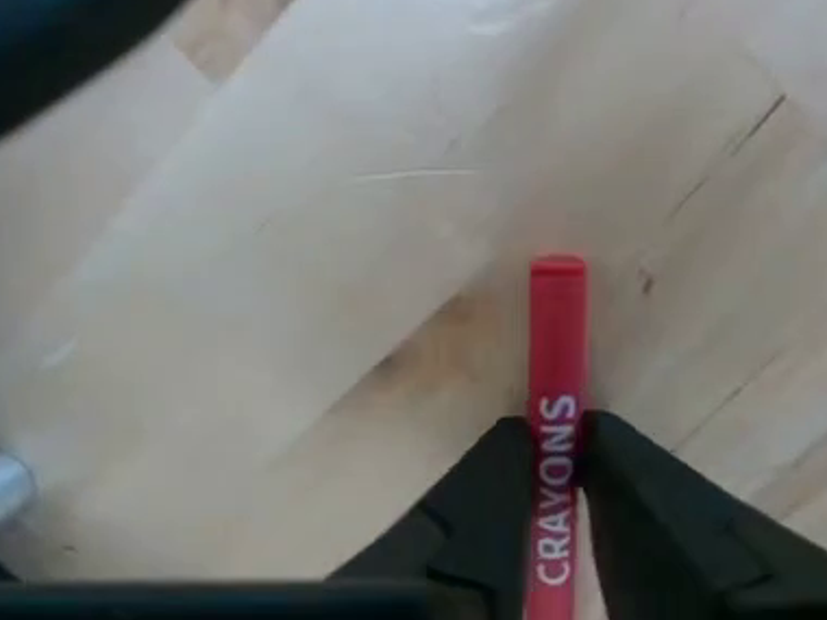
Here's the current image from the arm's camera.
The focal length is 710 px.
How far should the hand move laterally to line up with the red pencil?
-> 3 mm left
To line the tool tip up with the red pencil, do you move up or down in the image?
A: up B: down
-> A
